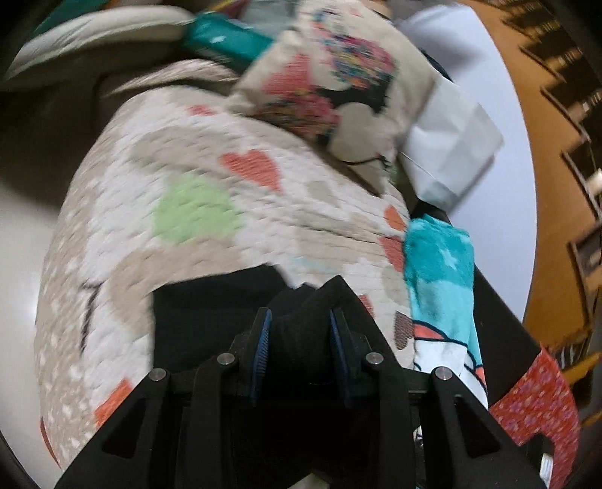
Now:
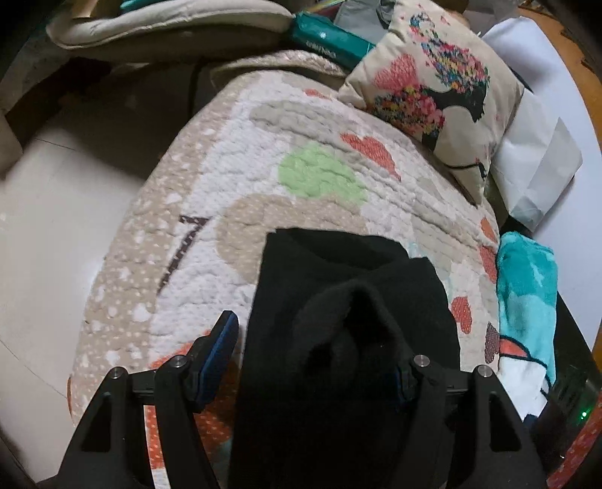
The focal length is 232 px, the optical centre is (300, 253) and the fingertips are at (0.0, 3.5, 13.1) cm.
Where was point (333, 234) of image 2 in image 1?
[201, 282]
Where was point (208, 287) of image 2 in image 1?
[114, 345]
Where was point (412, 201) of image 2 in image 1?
[297, 212]
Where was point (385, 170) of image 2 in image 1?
[266, 188]
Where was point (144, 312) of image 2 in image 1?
[77, 372]
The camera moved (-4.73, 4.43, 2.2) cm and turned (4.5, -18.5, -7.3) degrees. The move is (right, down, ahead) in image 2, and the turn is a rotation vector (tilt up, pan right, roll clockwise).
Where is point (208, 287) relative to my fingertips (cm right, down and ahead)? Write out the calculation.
Match in image 1: (114, 345)
Lens distortion: too large to triangulate
Estimated depth ≈ 13.8 cm
Right of the camera ≈ -5.8 cm
Down from the camera ≈ 2.2 cm
From the fingertips = (right, down, depth) - fingertips = (-5.8, 2.2, 13.8) - (0.0, 3.5, 13.1) = (-5.8, -1.3, 0.7) cm
Would the fingertips close on that exact spot? no
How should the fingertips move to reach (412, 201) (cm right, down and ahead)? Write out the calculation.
Match in image 1: (297, 212)
Lens distortion: too large to triangulate
Estimated depth ≈ 27.4 cm
Right of the camera ≈ 14.7 cm
Down from the camera ≈ -6.9 cm
From the fingertips = (right, down, depth) - fingertips = (14.7, -6.9, 27.4) - (0.0, 3.5, 13.1) = (14.7, -10.4, 14.3) cm
Would the fingertips close on that exact spot? no
